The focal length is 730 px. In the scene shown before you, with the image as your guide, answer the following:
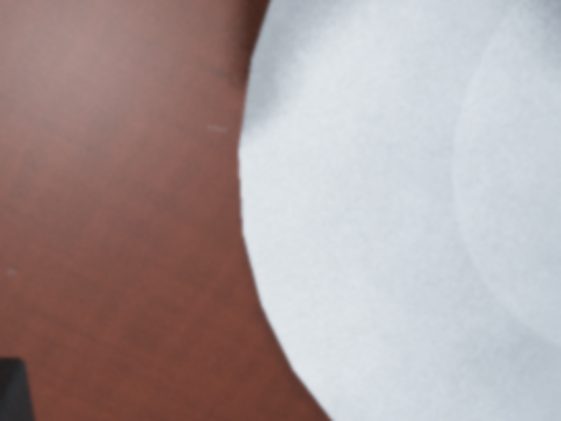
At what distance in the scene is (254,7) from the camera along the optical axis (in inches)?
6.23

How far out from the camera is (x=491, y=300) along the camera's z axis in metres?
0.191

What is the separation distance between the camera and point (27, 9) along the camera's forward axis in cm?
15.8

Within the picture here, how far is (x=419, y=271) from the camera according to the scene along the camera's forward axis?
0.182 m

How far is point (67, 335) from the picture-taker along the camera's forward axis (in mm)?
202

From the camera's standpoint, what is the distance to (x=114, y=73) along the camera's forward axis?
16.5cm

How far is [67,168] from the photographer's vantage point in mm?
177

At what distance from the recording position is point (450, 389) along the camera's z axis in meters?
0.196
